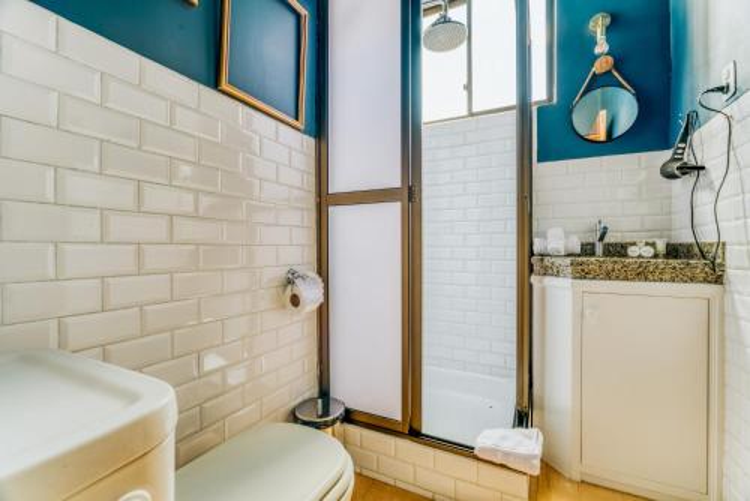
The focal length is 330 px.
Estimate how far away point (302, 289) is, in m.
1.426
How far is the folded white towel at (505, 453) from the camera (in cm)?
128.3
